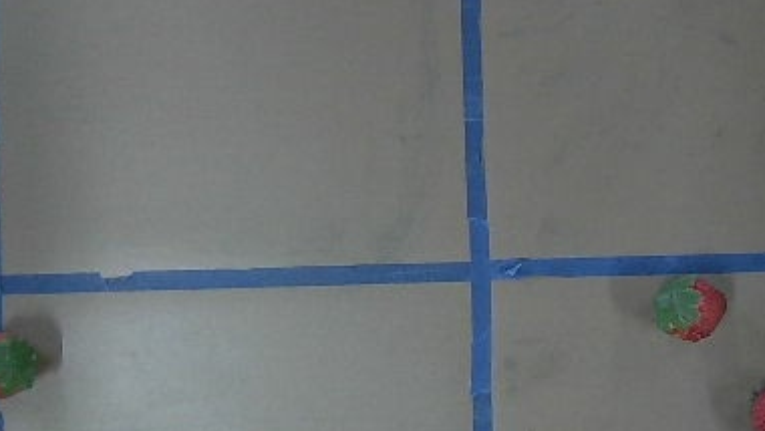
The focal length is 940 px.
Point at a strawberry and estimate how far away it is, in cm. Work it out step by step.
Pixel: (687, 303)
Edges: (658, 293), (717, 322)
Size in the image = √((717 − 658)² + (322 − 293)²) = 66 px
True size ≈ 3.1 cm
Depth = focal length × true size ÷ size in the image = 940 × 3.1 ÷ 66 = 44.2 cm
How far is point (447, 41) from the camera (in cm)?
46.6
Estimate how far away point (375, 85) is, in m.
0.465
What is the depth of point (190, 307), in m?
0.465
